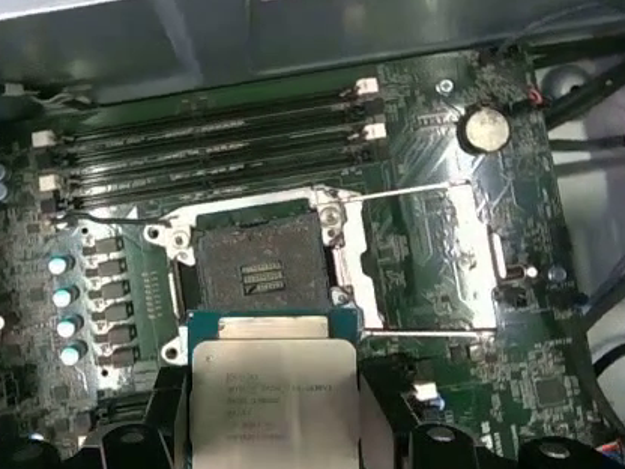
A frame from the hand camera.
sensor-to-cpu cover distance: 10.9 inches.
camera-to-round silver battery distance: 10.8 inches.
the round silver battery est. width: 1.0 inches.
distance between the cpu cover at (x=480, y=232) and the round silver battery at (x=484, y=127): 1.9 inches.
